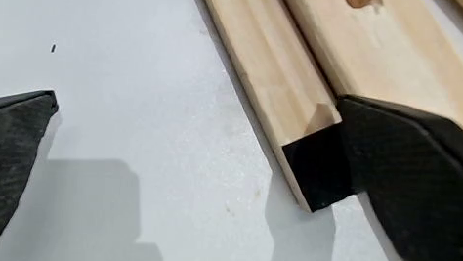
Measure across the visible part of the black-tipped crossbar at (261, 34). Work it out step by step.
Real span ≈ 2.7 cm
Endpoints: (226, 52), (291, 20)
Span in pixels = √((291 - 226)² + (52 - 20)²) = 72 px
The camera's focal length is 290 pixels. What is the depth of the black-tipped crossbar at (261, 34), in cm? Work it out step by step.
Distance from the camera = focal length × real span / span in pixels = 290 × 2.7 / 72 = 10.9 cm
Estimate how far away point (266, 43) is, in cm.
10.8
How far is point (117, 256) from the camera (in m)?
0.096
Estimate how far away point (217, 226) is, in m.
0.099
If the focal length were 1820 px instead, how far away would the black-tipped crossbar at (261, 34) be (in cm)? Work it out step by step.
Distance from the camera = focal length × real span / span in pixels = 1820 × 2.7 / 72 = 68.2 cm
